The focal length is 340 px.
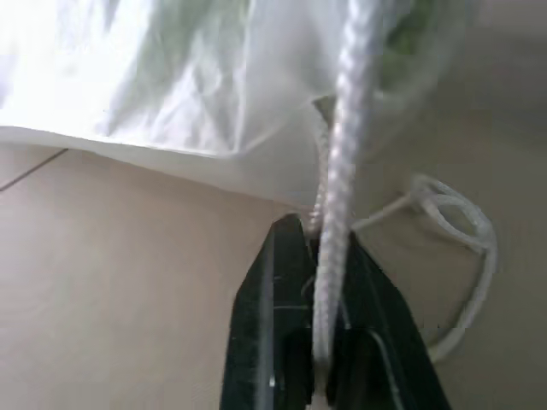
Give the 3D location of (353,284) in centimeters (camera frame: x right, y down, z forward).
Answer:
(1.5, 1.5, 6.4)

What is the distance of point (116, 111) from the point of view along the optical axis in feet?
0.376

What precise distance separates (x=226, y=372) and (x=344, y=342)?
21mm

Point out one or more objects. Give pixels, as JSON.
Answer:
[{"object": "cord", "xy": [341, 162]}]

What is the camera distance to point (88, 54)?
0.398 feet

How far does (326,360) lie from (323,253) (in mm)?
20

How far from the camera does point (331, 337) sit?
61mm

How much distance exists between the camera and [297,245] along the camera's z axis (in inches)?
2.91

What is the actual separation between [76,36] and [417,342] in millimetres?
147

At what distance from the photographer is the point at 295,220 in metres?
0.083

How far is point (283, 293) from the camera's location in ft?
0.208

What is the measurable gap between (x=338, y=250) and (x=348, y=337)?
0.015m

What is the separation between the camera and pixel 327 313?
6.1cm

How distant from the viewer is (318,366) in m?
0.063

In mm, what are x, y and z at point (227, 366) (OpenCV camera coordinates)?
(-8, 27, 56)
